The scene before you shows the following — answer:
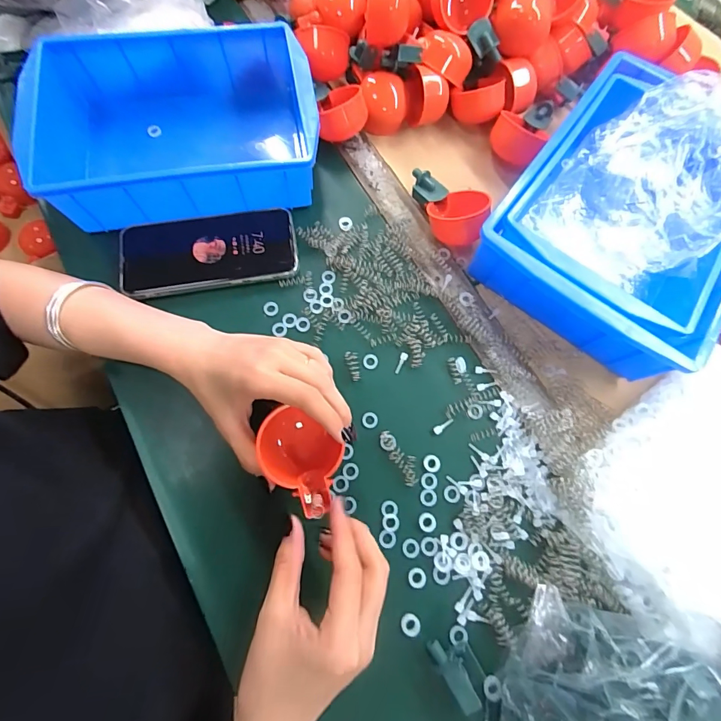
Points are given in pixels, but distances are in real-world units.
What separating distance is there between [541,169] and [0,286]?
0.470m

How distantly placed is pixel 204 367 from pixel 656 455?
15.43 inches

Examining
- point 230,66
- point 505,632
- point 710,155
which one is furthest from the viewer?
point 230,66

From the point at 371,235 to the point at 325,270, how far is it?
0.207 feet

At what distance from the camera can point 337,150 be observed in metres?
0.441

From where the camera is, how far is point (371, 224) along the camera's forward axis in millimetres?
418

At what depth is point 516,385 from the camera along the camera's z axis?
1.260 ft

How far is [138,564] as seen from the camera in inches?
13.10

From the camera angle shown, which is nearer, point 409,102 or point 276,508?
point 276,508

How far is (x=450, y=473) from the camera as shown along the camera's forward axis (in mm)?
367

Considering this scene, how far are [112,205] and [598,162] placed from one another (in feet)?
1.542

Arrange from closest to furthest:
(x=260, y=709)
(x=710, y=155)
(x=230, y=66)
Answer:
1. (x=260, y=709)
2. (x=710, y=155)
3. (x=230, y=66)

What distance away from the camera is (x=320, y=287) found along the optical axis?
40.2 cm

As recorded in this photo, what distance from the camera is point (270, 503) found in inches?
15.05

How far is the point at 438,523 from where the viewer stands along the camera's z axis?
1.170ft

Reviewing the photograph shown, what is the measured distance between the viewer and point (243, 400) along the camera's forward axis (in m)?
0.311

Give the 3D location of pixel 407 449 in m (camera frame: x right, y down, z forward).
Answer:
(0.043, 0.077, 0.371)

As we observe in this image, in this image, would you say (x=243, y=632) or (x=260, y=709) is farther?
(x=243, y=632)

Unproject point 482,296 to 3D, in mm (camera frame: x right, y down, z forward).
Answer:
(126, -68, 409)

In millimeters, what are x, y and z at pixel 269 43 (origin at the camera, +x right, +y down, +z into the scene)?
(-95, -333, 400)

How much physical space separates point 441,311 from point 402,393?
9.0 cm

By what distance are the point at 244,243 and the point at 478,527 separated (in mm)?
333
